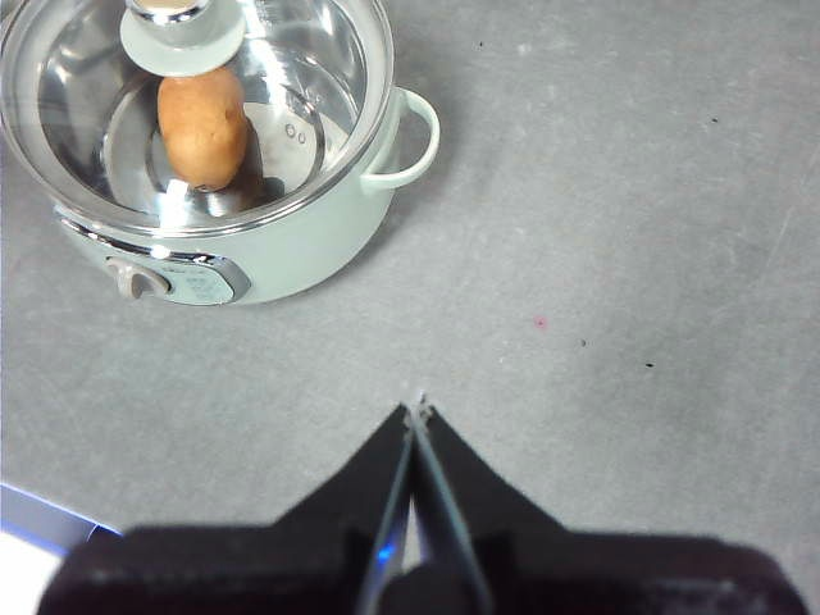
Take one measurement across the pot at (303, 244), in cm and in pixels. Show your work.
True size ≈ 24.6 cm
Edge pixels: (13, 153), (436, 153)
Size in the image = 436 − 13 = 423 px
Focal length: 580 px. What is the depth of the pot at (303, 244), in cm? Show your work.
Depth = focal length × true size ÷ size in the image = 580 × 24.6 ÷ 423 = 33.7 cm
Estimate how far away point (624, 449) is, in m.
0.436
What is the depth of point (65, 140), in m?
0.368
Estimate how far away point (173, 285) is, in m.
0.371
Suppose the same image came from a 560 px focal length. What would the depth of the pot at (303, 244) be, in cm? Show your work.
Depth = focal length × true size ÷ size in the image = 560 × 24.6 ÷ 423 = 32.6 cm
